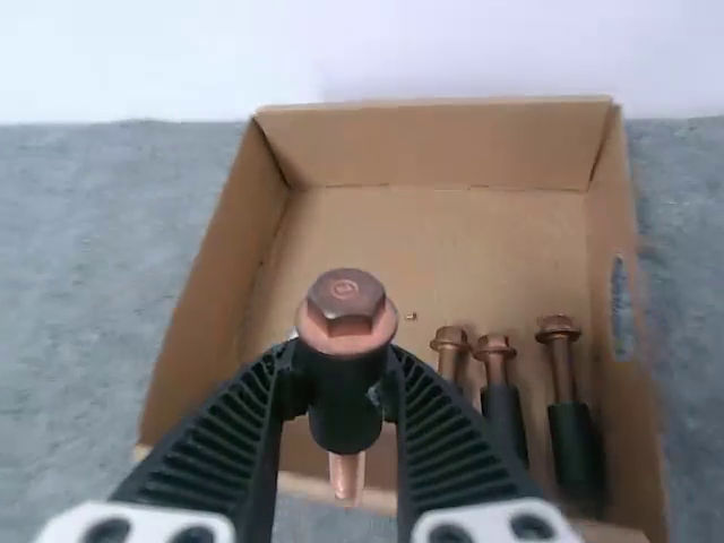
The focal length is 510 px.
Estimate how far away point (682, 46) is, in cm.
28.4
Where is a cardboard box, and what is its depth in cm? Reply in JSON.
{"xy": [487, 208], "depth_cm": 30.9}
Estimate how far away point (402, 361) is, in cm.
12.0
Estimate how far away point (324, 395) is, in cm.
11.5
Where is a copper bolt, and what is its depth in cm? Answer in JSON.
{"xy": [557, 333], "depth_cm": 24.7}
